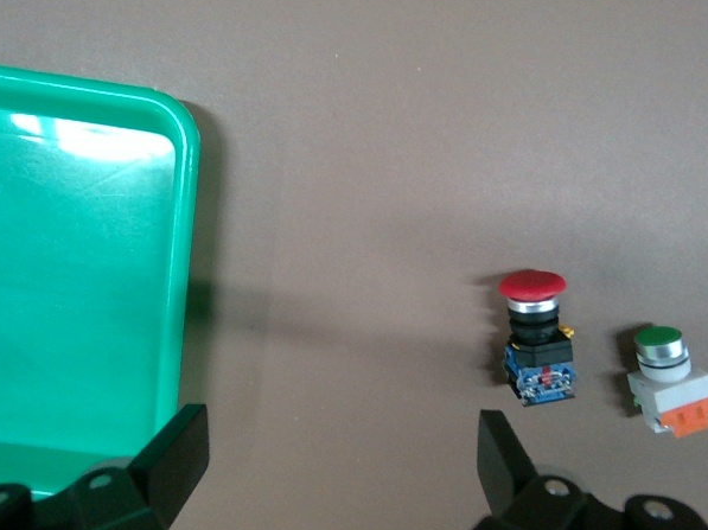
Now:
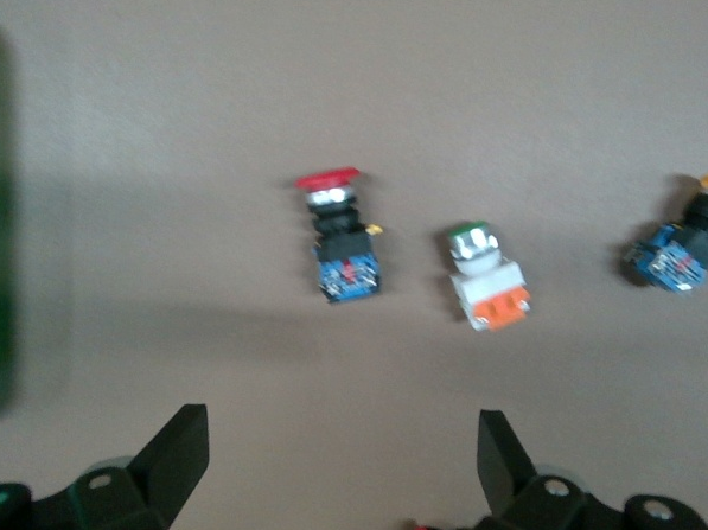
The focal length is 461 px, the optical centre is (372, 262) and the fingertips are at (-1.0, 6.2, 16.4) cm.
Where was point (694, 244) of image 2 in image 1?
out of view
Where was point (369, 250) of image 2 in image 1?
[571, 359]
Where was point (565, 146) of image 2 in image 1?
out of view
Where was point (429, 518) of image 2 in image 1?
out of view
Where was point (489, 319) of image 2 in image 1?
[676, 427]
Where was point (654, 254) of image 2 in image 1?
out of view
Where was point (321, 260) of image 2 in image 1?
[522, 364]
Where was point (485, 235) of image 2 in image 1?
[681, 347]
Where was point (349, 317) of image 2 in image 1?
[538, 416]
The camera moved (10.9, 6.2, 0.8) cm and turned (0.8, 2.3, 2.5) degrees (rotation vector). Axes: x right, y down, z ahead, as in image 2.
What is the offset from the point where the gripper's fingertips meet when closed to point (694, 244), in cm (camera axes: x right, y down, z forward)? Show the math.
Same point in image 1: out of view, so can't triangulate
Depth by eye: about 27.9 cm
Right of the camera: about 19.7 cm
Down from the camera: about -1.1 cm
Offset = (right, down, depth) - fingertips = (19.7, -1.1, 27.9) - (-1.0, 6.2, 16.4) = (20.7, -7.3, 11.5) cm
Would closing now pinch that exact spot? no
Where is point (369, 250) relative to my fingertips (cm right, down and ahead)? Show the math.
Same point in image 1: (571, 359)
Lens distortion: small
With the camera's turn undone = (571, 359) rotated by (-0.8, -2.3, -2.5) degrees = (554, 356)
Shift in x = 554 - 369 = 185 px
Pixels from centre = 554 - 372 = 182 px
Depth = (focal length * move right - pixels from centre * move ahead) / shift = (461 * 10.9 - 182 * 0.8) / 185 = (5024.9 - 145.6) / 185 = 4879.3 / 185 = 26.4 cm
Right of the camera = (x - centre x) * depth / focal length = (369 - 372) * 26.4 / 461 = -0.2 cm
Down from the camera = (y - centre y) * depth / focal length = (250 - 262) * 26.4 / 461 = -0.7 cm
Offset = (right, down, depth) - fingertips = (-0.2, -0.7, 26.4) - (-1.0, 6.2, 16.4) = (0.8, -6.9, 10.0) cm
Would closing now pinch that exact spot? no
